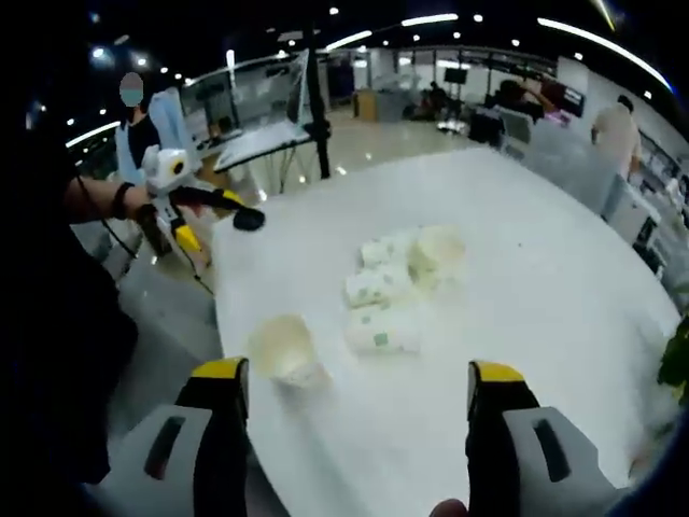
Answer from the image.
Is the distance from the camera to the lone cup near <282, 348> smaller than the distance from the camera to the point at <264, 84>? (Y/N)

Y.

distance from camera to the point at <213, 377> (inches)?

Maybe 3.1 in.

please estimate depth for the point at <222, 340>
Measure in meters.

It's about 0.298 m away.

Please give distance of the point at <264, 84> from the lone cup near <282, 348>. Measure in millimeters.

roughly 6095 mm

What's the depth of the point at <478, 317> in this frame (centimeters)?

30.2 cm from the camera.

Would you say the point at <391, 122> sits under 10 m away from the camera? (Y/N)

Y.

